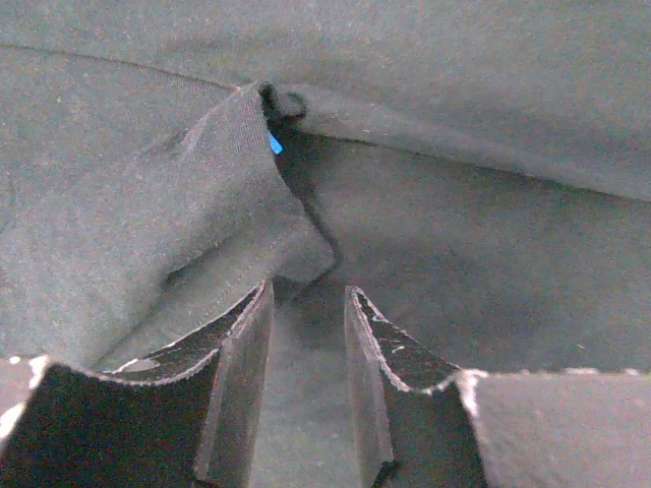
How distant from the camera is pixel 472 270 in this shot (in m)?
0.15

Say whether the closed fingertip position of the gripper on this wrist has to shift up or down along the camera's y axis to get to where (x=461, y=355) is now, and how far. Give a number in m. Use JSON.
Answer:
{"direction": "down", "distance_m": 0.026}

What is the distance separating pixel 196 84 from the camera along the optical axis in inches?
5.61

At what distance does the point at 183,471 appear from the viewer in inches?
2.65

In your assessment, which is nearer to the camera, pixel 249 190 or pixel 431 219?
pixel 249 190

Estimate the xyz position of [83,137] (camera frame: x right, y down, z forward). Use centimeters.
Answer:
(-9.3, -4.2, 15.2)

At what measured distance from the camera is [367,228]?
0.15 metres

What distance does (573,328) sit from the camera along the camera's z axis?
0.495 feet

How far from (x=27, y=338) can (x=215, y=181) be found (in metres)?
0.13

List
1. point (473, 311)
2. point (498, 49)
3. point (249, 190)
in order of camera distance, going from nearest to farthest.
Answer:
point (249, 190)
point (498, 49)
point (473, 311)

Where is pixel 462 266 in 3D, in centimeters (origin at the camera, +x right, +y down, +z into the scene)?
(5.2, 0.8, 15.0)

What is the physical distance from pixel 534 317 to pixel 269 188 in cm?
11.4

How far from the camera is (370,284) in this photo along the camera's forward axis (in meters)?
0.15

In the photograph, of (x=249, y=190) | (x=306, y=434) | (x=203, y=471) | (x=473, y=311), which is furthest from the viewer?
(x=306, y=434)

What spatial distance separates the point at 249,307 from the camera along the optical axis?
0.381 ft

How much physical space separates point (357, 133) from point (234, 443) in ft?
0.30

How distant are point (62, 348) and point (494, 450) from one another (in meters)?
0.17

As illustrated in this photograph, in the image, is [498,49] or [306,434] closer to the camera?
[498,49]

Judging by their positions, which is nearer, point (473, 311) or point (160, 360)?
point (160, 360)

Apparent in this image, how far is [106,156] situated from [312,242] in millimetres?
87

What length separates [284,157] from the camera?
148 mm

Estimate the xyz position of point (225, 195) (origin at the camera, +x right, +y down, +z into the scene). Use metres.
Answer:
(-0.026, -0.013, 0.106)

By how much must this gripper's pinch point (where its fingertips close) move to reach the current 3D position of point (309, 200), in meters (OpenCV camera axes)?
(0.001, -0.035, 0.001)

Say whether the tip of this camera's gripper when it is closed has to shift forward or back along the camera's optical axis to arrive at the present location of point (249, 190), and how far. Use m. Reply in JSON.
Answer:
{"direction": "back", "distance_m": 0.044}

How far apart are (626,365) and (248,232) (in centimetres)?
15.4

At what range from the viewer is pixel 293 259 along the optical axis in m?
0.15

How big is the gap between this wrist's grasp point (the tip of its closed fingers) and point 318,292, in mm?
10
